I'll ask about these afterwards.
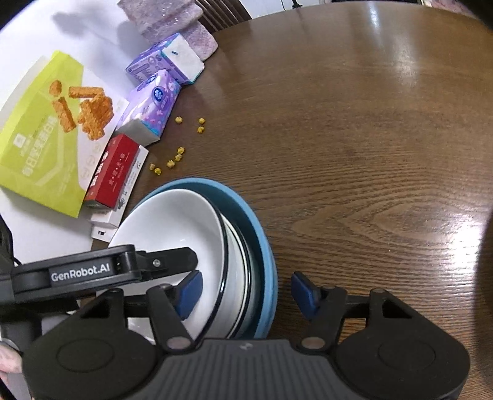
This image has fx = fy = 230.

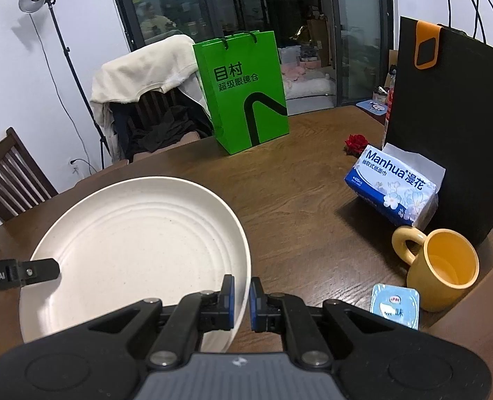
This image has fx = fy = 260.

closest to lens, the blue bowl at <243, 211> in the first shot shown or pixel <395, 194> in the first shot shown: The blue bowl at <243, 211> in the first shot shown.
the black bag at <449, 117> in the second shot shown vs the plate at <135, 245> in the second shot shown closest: The plate.
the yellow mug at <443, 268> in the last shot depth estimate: 31.7 cm.
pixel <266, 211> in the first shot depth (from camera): 21.6 cm.
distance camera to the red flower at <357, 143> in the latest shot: 56.8 cm.
